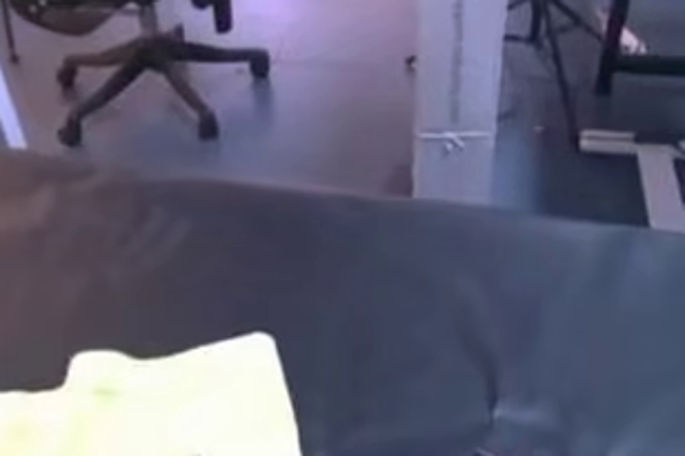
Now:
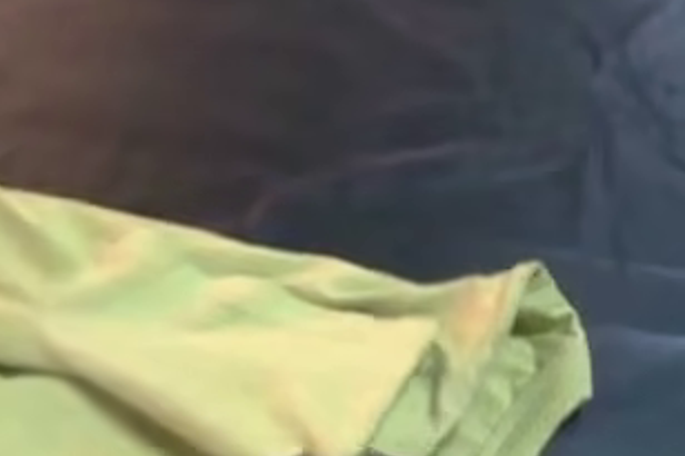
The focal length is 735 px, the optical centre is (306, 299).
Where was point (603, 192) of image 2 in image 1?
out of view
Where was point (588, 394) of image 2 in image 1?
out of view
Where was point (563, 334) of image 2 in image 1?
out of view
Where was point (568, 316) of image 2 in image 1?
out of view
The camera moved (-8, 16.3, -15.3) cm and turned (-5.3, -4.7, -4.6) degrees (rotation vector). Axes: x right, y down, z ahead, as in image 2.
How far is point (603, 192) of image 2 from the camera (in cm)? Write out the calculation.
Same point in image 1: out of view, so can't triangulate
Depth by eye ≈ 37.1 cm
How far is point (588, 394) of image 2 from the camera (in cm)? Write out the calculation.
Same point in image 1: out of view, so can't triangulate
Depth by eye ≈ 28.8 cm
